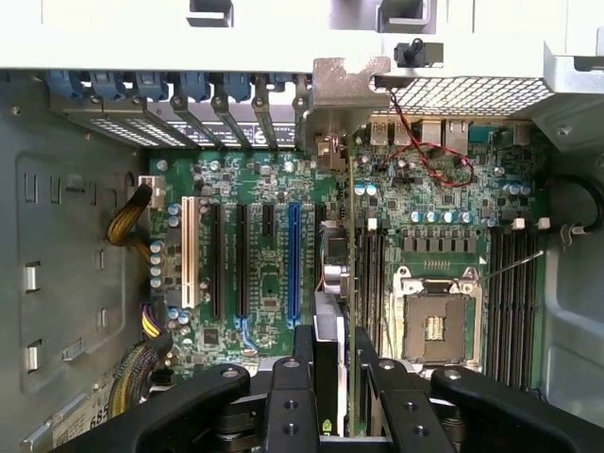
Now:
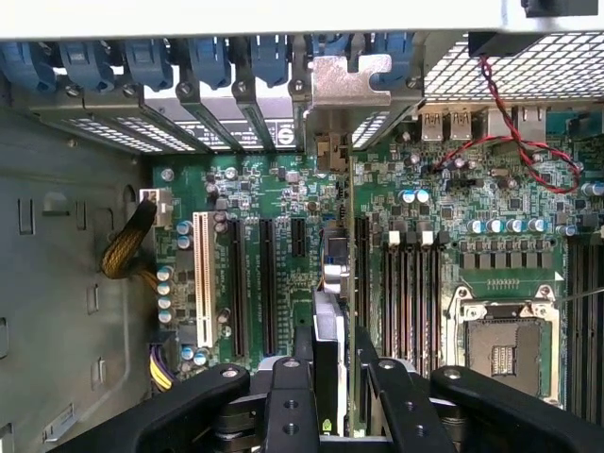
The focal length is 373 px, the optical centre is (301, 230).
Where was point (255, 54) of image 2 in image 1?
[226, 79]
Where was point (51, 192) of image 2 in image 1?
[72, 173]
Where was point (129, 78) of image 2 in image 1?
[137, 92]
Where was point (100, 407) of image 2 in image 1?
[101, 347]
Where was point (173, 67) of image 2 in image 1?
[168, 85]
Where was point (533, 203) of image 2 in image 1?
[463, 199]
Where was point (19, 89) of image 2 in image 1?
[55, 96]
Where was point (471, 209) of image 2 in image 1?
[412, 203]
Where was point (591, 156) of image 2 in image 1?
[511, 162]
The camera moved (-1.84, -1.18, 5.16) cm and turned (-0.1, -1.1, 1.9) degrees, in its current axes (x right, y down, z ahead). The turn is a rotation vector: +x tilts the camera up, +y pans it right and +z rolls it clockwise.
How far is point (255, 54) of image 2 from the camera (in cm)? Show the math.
Same point in image 1: (226, 79)
Lens distortion: small
Corrected for the turn = (226, 79) rotated by (0.1, 1.1, -1.9) degrees = (228, 81)
Parallax in x = 228 - 255 = -27 px
Pixels from centre = 228 - 301 = -73 px
Depth = (focal length · move right - pixels from centre · move ahead) / parallax = (373 · (-1.84) - (-73) · 5.16) / (-27) = (-686.32 - (-376.68)) / (-27) = -309.64 / (-27) = 11.5 cm
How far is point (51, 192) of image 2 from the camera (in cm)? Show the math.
Same point in image 1: (72, 173)
Lens distortion: small
Corrected for the turn = (72, 173) rotated by (0.1, 1.1, -1.9) degrees = (80, 180)
Parallax in x = 80 - 51 = 29 px
Pixels from centre = 80 - 301 = -221 px
Depth = (focal length · move right - pixels from centre · move ahead) / parallax = (373 · (-1.84) - (-221) · 5.16) / 29 = (-686.32 - (-1140.36)) / 29 = 454.04 / 29 = 15.7 cm
